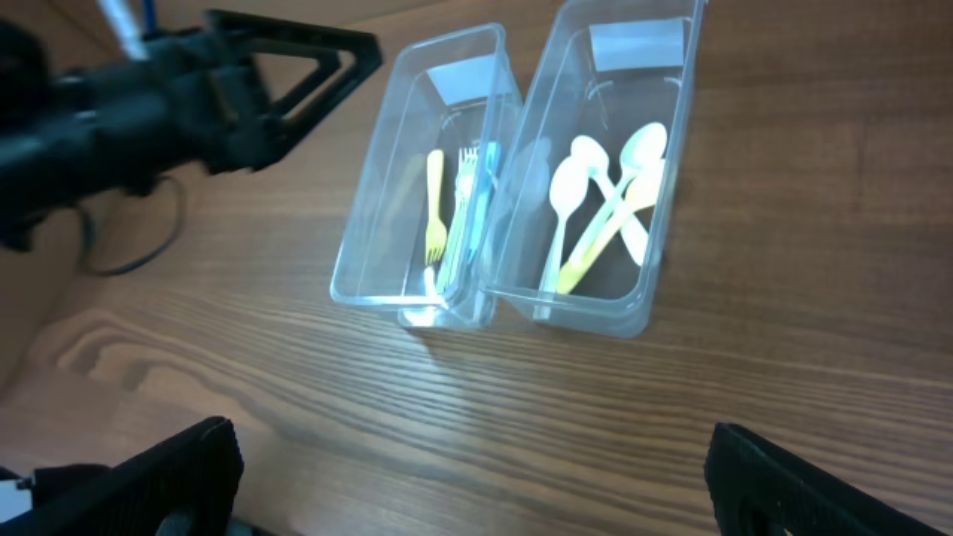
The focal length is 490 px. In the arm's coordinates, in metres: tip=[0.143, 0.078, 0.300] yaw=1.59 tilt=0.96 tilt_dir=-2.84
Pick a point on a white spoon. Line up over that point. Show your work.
White spoon: at (587, 149)
Spot straight below the gripper: (632, 497)
Gap right in the picture ≈ 0.002 m
Gap up in the picture ≈ 0.317 m
Picture right, in the arm's axes = (cos(yaw), sin(yaw)) = (cos(1.59), sin(1.59)) = (-0.019, 1.000)
Picture up, in the arm's axes = (-sin(yaw), cos(yaw)) = (-1.000, -0.019)
Move = gap right × picture right + gap up × picture up = 0.002 × (-0.019, 1.000) + 0.317 × (-1.000, -0.019) = (-0.317, -0.004) m
Goal = tip + move = (0.143, 0.078) + (-0.317, -0.004) = (-0.174, 0.074) m
Length of the move = √((-0.317)² + (-0.004)²) = 0.317 m
Lined up before moving (within 0.02 m)? 0.317 ≥ 0.02, so no
